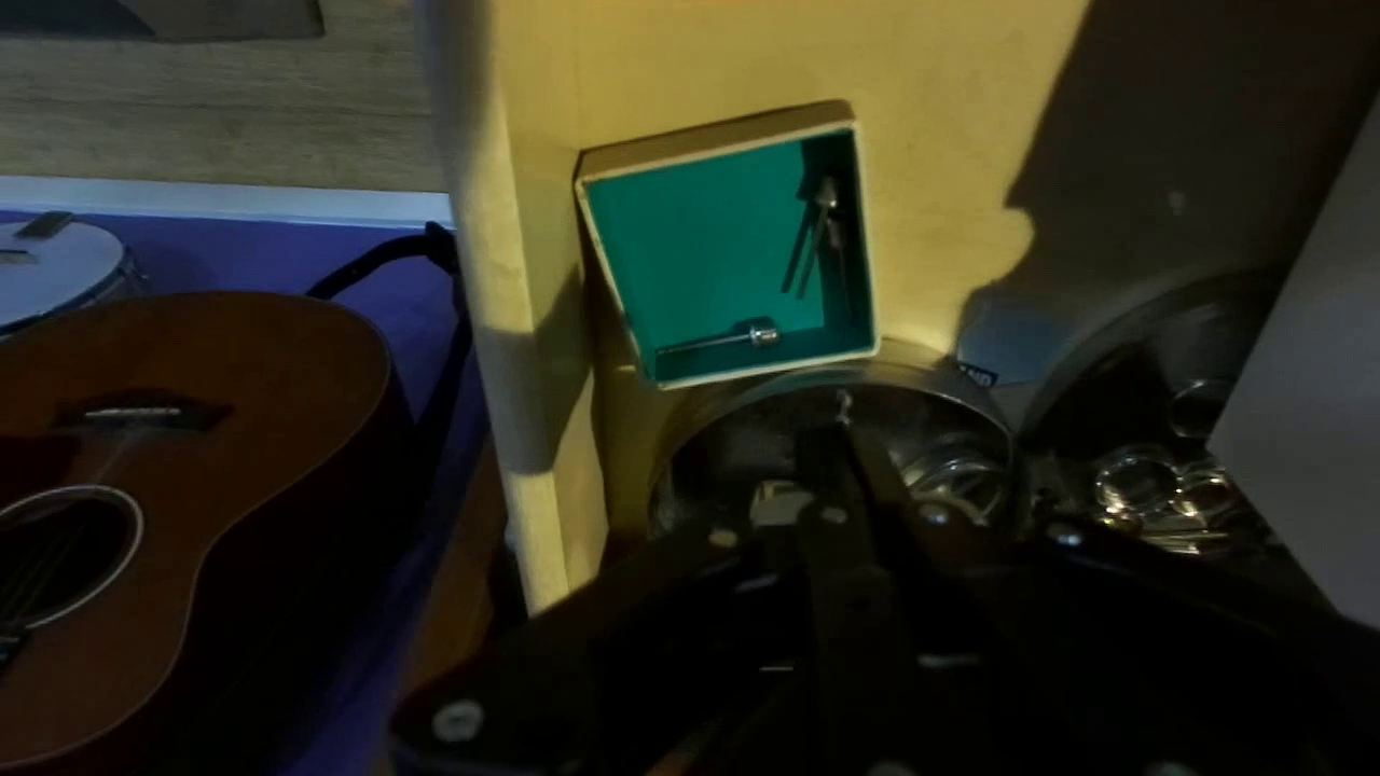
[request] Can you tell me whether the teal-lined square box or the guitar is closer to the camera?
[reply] teal-lined square box
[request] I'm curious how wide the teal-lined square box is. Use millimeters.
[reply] 71
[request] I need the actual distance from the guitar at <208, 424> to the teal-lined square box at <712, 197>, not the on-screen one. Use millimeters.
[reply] 565
